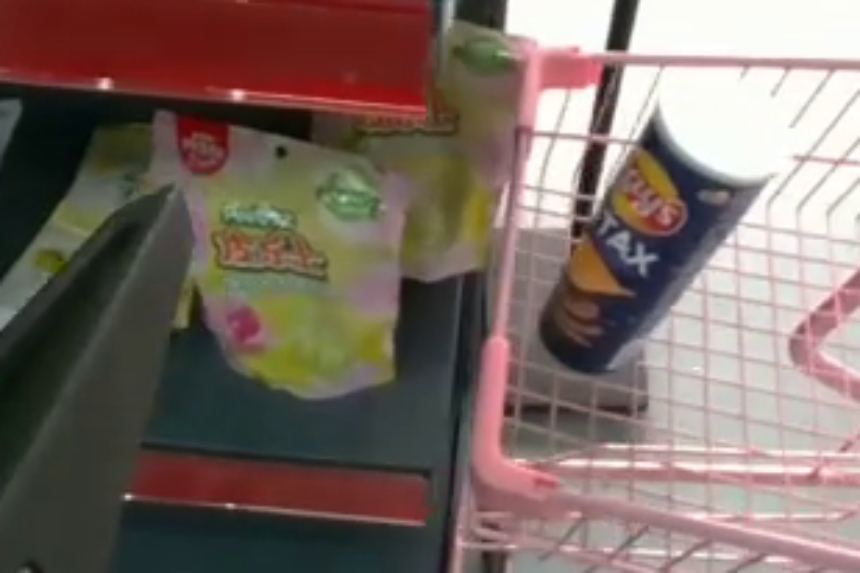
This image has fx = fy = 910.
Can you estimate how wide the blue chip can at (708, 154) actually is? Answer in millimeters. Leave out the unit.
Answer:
63
